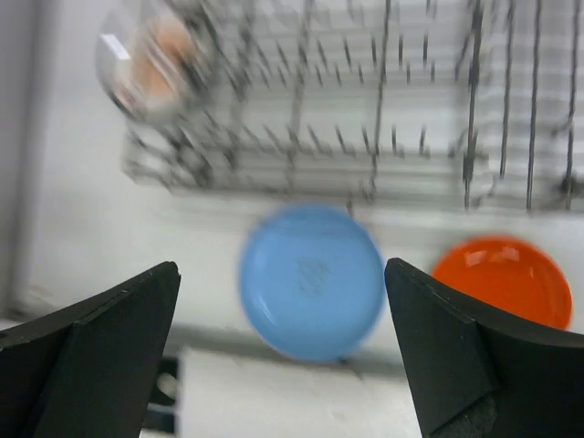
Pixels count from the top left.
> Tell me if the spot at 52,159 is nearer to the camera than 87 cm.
yep
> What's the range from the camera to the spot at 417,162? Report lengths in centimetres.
45.1 cm
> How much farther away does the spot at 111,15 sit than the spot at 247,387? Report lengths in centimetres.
8.5 cm
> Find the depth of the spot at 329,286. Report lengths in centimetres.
46.2 cm
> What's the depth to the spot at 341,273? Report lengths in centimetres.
45.9 cm
